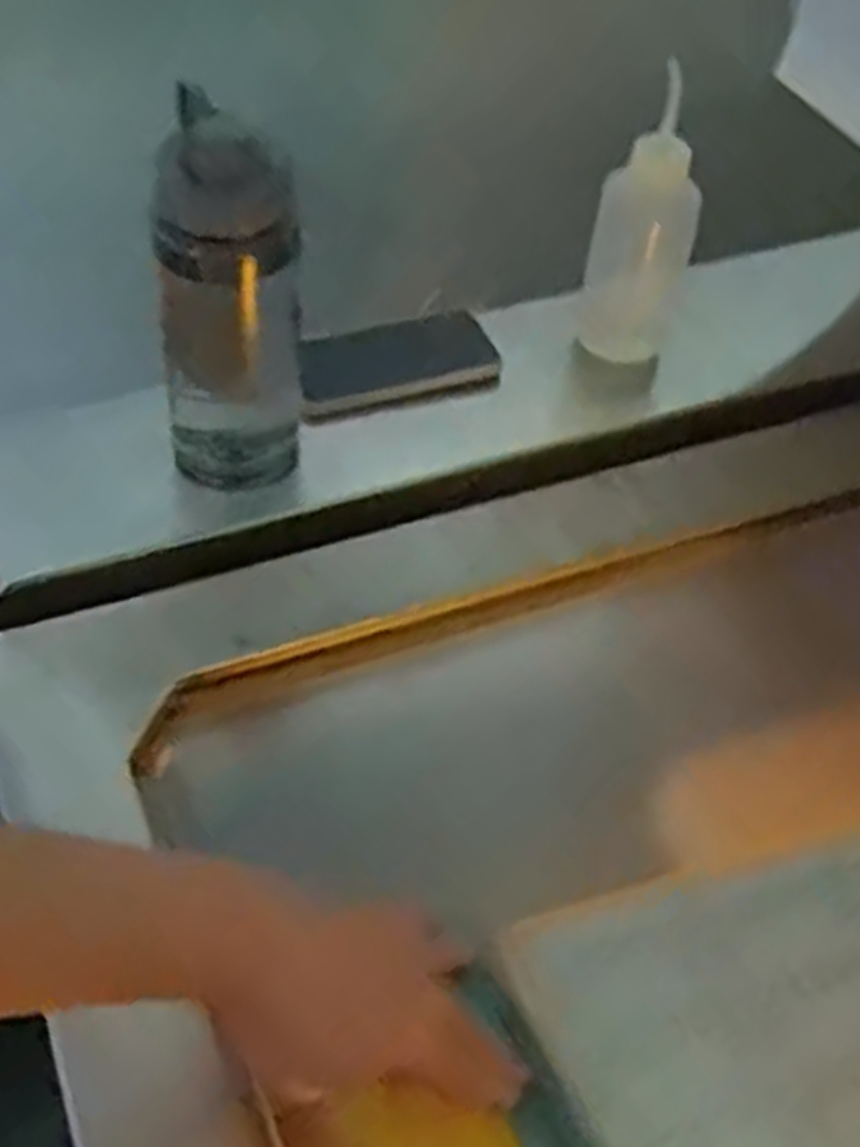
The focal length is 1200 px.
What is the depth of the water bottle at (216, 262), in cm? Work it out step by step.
Edges: (205, 94), (205, 489)
Physical span ~ 25.1 cm
Apparent span = 489 - 94 = 395 px
Depth = focal length * physical span / apparent span = 1200 * 25.1 / 395 = 76.3 cm
